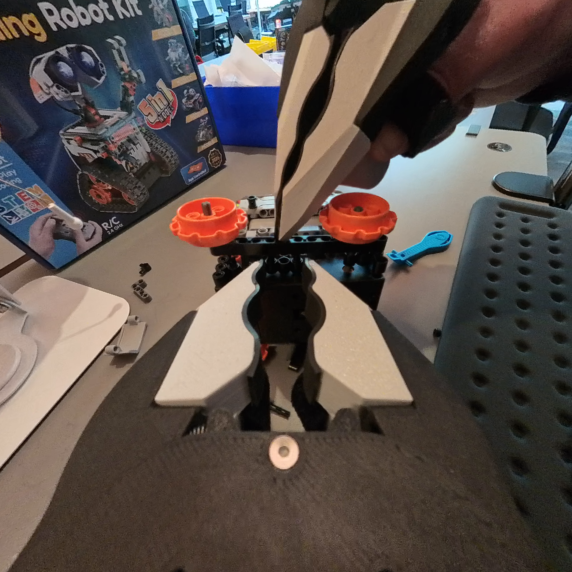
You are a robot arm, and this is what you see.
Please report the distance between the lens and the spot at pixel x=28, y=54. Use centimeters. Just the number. 22.9
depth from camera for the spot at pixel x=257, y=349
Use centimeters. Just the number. 7.7
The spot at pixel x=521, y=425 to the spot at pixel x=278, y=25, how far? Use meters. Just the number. 3.388
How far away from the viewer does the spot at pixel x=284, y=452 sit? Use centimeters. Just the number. 5.2
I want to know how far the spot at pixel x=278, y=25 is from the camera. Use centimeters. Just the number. 231.3
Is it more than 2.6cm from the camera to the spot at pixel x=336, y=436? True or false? True.
